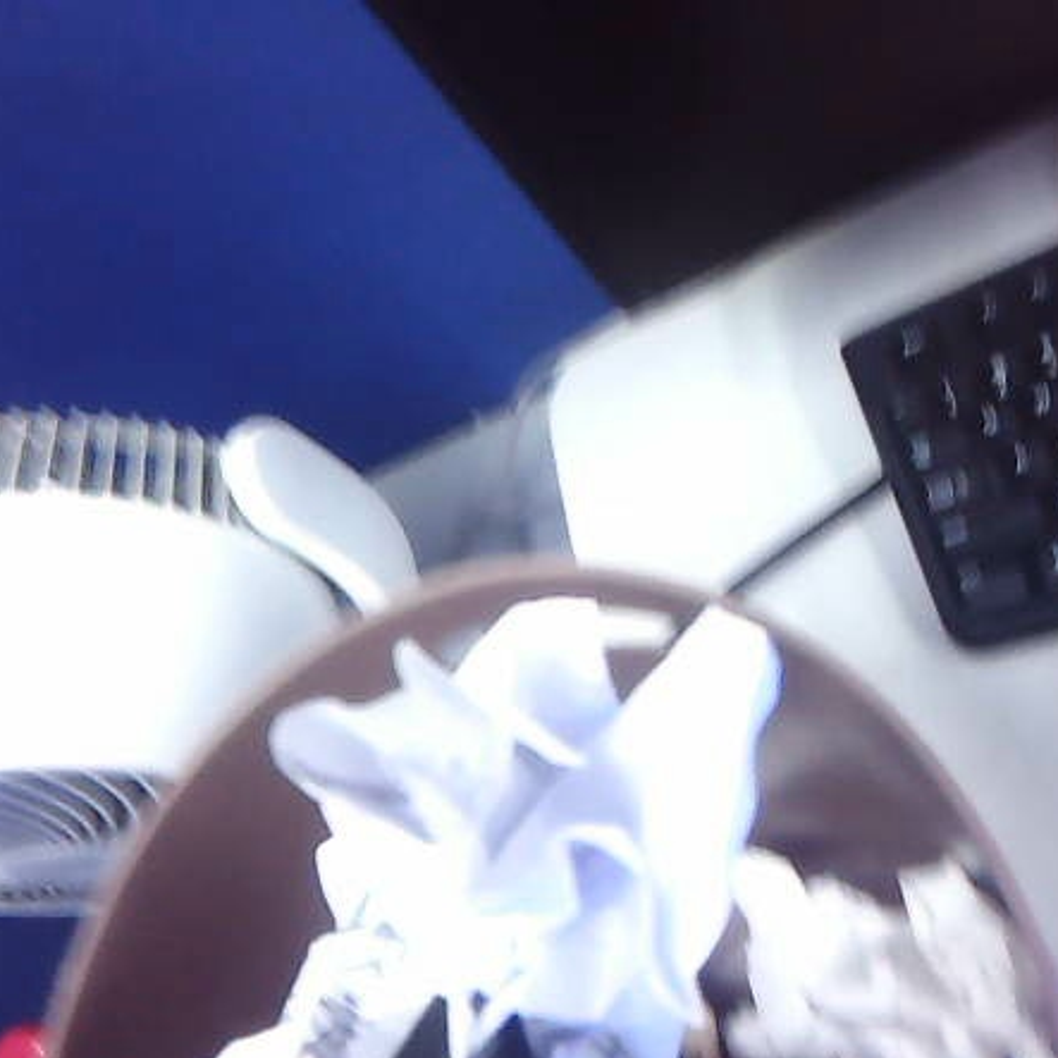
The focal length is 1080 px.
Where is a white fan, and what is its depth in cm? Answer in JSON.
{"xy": [44, 595], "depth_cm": 36.4}
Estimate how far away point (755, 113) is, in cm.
30.5
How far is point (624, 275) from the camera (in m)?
0.36
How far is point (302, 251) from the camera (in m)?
0.52
